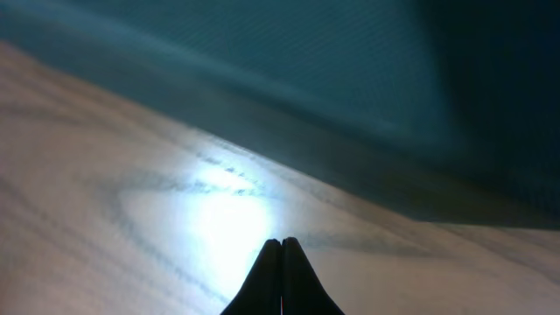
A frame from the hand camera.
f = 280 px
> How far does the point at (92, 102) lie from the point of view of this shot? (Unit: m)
Close to 0.162 meters.
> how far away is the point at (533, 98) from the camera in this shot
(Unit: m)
Roughly 0.116 meters.
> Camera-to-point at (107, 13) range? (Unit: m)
About 0.150 meters from the camera.
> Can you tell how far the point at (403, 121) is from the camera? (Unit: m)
I'd say 0.130 meters.
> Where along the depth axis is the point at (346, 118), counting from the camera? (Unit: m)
The camera is 0.135 meters from the point at (346, 118).
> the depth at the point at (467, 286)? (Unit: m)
Close to 0.137 meters.
